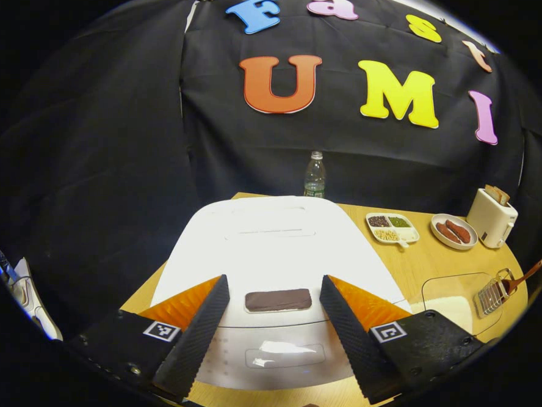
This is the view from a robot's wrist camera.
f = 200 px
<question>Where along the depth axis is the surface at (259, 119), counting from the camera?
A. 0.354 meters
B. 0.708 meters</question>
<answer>B</answer>
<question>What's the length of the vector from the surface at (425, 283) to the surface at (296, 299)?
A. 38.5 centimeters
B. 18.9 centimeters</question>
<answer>A</answer>
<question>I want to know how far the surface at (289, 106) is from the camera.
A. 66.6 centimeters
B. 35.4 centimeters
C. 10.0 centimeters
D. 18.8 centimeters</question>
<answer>A</answer>
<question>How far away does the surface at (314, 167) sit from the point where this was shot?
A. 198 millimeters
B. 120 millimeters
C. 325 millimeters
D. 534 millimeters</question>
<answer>D</answer>
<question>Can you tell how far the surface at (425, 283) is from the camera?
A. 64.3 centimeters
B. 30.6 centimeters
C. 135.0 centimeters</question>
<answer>B</answer>
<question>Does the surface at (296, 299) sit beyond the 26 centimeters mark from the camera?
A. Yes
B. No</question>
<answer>B</answer>
